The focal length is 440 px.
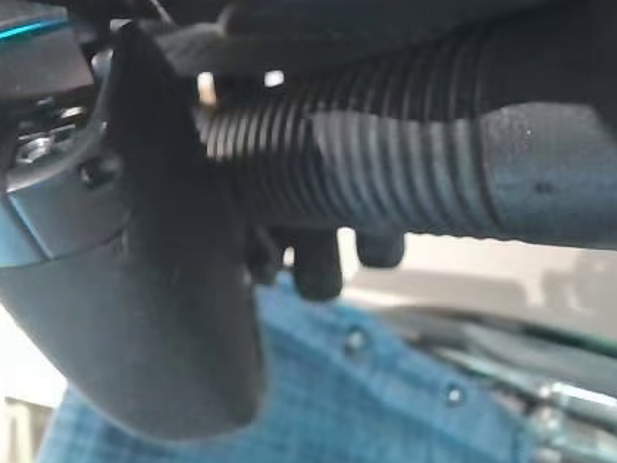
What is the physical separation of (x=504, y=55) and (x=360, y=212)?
0.097ft

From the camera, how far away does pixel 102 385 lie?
0.072 m

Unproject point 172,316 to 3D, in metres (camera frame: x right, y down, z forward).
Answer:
(-0.021, 0.013, 0.066)

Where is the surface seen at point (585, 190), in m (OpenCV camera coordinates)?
(0.033, -0.005, 0.058)

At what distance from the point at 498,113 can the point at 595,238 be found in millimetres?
21

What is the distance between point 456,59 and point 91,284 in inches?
2.29

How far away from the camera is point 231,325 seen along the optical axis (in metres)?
0.077

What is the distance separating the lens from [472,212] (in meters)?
0.066

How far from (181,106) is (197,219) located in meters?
0.017

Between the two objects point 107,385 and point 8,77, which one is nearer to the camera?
point 8,77

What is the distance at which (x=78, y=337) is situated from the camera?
64mm

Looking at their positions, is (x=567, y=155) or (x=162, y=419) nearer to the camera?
(x=567, y=155)

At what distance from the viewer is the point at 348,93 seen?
0.224 ft

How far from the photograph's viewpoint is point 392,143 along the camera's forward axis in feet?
0.215

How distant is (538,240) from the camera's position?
0.067 m

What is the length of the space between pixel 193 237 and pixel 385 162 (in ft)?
0.101

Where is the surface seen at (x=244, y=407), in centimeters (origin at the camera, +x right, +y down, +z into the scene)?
(-1.3, 3.4, 8.7)

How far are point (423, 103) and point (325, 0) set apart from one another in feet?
0.065

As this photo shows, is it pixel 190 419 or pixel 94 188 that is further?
pixel 190 419

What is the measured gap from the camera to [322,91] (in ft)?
0.233

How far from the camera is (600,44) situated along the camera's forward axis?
0.181ft
